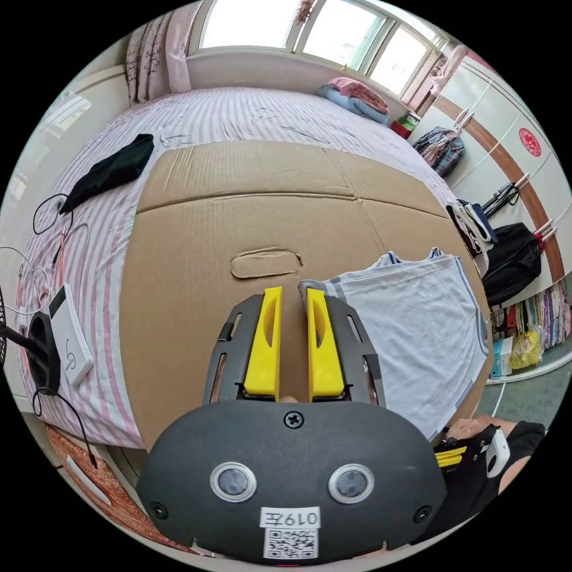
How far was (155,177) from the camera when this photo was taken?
0.27 m

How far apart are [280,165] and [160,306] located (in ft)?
1.30

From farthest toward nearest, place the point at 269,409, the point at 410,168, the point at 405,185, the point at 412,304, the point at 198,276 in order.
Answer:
the point at 410,168, the point at 405,185, the point at 412,304, the point at 198,276, the point at 269,409

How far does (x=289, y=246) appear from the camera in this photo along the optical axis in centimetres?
27.5

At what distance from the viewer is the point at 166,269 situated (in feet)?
0.72

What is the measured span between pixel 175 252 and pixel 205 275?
0.07 m

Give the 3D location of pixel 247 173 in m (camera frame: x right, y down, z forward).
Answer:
(-0.090, -0.260, 0.317)

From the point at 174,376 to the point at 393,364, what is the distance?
1.095ft

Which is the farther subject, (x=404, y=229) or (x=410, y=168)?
(x=410, y=168)

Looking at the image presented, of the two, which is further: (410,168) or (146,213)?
(410,168)

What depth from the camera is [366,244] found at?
0.32m

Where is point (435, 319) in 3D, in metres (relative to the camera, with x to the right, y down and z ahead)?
(0.333, 0.068, 0.287)

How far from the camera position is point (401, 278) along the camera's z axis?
0.959ft

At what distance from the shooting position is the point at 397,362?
0.777 ft

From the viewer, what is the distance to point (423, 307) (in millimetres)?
287

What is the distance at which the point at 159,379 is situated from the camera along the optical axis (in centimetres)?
16.7

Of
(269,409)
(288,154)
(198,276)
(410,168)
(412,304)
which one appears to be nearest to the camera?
(269,409)

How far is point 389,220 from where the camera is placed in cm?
37.0

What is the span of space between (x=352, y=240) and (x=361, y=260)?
4.5 centimetres

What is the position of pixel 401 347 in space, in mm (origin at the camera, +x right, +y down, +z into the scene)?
(203, 103, 248)

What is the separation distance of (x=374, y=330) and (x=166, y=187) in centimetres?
49.3

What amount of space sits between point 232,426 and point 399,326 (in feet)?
1.02
